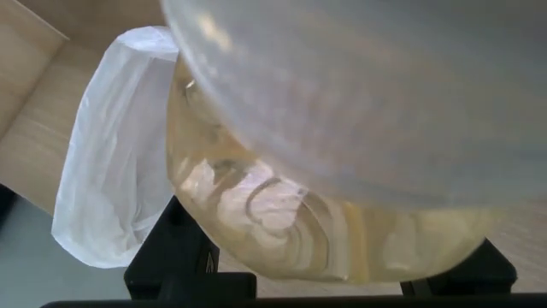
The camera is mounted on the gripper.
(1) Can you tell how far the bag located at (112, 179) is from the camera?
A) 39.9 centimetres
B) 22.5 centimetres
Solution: A
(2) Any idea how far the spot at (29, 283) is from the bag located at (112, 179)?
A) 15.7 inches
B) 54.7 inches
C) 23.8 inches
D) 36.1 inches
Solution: B
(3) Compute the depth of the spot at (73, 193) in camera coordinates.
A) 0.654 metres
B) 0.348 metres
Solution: B
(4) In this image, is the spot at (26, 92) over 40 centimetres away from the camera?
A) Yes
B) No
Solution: A
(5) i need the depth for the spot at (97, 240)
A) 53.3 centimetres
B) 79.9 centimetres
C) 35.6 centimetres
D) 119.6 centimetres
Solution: C
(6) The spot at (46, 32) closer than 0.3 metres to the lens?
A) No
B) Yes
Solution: A
